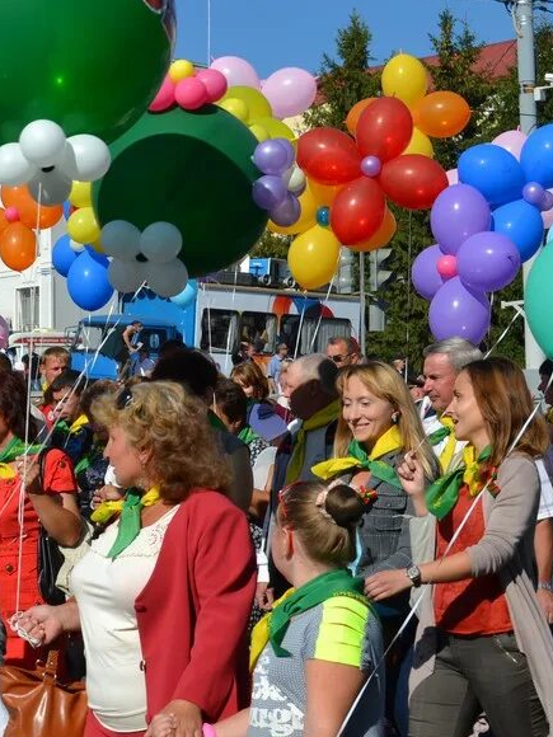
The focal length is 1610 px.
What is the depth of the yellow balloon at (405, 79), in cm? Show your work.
Edge pixels: (408, 54), (408, 106)
True span ≈ 34.2 cm
Span in the image = 106 − 54 = 52 px
Distance from the camera = focal length × true span / span in the image = 1610 × 34.2 / 52 = 1058.9 cm
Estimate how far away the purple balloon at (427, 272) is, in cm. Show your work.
Edge pixels: (428, 246), (427, 300)
True span ≈ 31.9 cm
Span in the image = √((428 − 427)² + (300 − 246)²) = 54 px
Distance from the camera = focal length × true span / span in the image = 1610 × 31.9 / 54 = 951.1 cm
